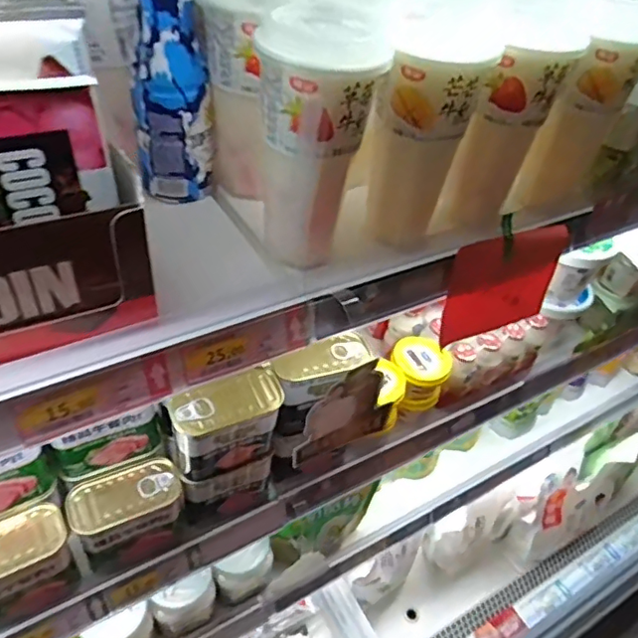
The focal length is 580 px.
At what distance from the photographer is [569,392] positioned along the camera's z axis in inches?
47.00

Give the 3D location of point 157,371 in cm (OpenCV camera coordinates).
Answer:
(-10.8, 3.5, 38.4)

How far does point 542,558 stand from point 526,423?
351mm

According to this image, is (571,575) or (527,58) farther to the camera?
(571,575)

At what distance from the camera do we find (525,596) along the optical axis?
1206mm

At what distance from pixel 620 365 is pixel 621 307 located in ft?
1.611

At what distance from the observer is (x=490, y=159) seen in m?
0.479

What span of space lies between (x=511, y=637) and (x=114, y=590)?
91.5 centimetres

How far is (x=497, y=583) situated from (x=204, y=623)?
0.674 metres

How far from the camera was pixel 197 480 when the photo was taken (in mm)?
549

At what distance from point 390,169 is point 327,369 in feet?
0.655

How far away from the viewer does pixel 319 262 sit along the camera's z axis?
0.451m

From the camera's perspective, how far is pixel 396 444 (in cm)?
71.9

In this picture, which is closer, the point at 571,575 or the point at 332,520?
the point at 332,520

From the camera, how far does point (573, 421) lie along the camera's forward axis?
1.186 m

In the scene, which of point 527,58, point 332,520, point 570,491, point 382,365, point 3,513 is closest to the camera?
point 527,58

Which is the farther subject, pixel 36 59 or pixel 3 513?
pixel 3 513

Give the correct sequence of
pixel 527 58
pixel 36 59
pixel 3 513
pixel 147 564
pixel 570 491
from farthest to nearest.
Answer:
pixel 570 491 > pixel 147 564 > pixel 3 513 > pixel 527 58 > pixel 36 59

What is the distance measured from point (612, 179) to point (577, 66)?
166 millimetres

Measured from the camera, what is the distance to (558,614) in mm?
1204

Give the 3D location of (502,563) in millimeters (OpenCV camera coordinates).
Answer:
(398, 532, 1250)

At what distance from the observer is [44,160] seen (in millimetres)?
317

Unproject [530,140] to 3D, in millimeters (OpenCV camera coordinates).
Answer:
(176, -148, 478)
